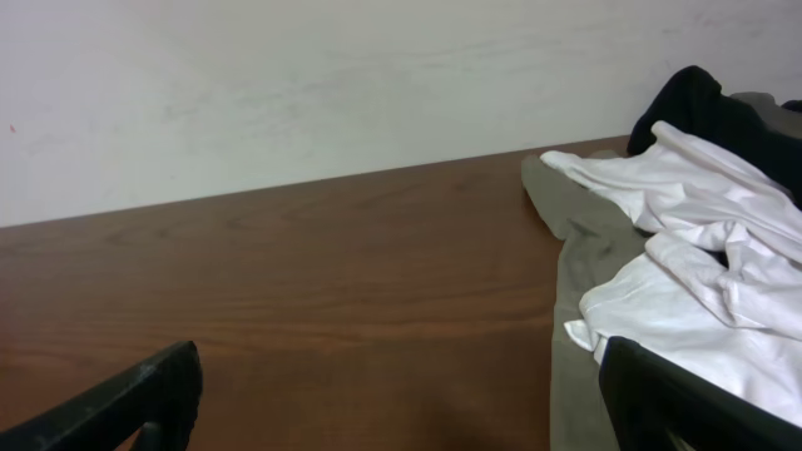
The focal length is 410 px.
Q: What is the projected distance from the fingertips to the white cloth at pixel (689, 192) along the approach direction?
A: 27.0 cm.
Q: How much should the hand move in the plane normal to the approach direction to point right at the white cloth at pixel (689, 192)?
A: Right: 26.0 cm, down: 5.3 cm.
